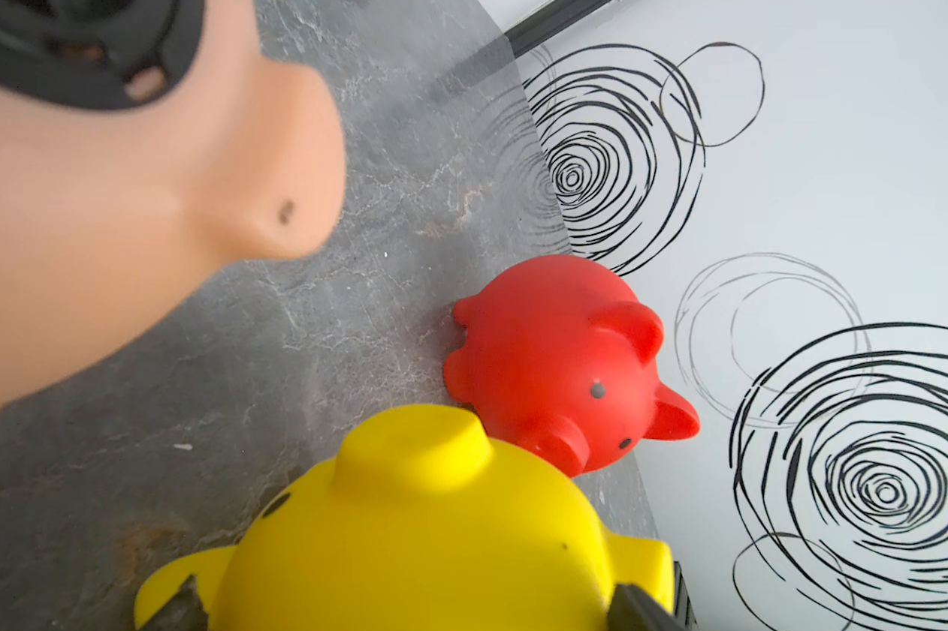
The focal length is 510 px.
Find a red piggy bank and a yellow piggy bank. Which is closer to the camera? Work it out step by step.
Red piggy bank: pixel (555, 369), depth ≈ 23.9 cm
Yellow piggy bank: pixel (410, 594), depth ≈ 8.4 cm
Comparison: 8.4 < 23.9
Answer: yellow piggy bank
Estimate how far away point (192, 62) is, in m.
0.062
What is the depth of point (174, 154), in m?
0.057
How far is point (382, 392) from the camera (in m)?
0.232
